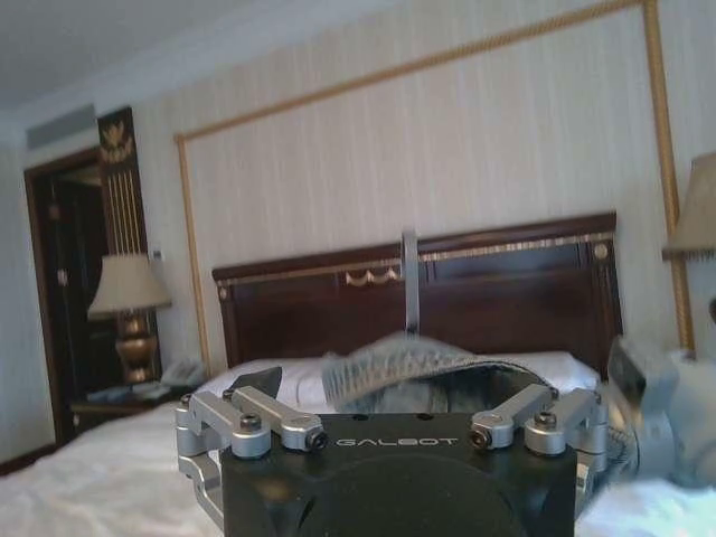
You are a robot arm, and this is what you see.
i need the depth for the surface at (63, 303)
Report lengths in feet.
10.9 feet.
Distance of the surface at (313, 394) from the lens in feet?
5.7 feet.
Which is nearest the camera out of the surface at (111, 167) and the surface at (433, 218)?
The surface at (433, 218).
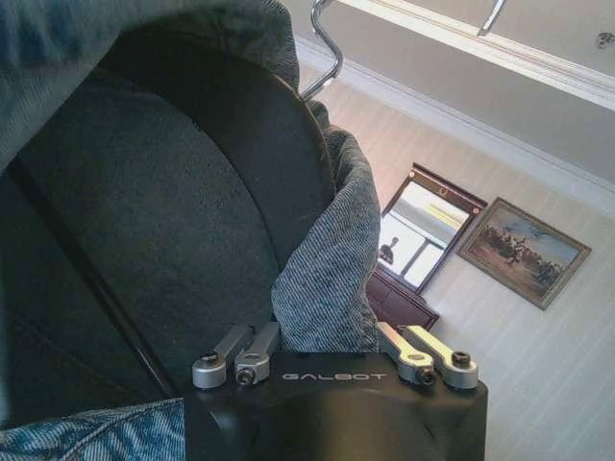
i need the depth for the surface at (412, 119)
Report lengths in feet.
11.7 feet.
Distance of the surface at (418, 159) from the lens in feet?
11.5 feet.
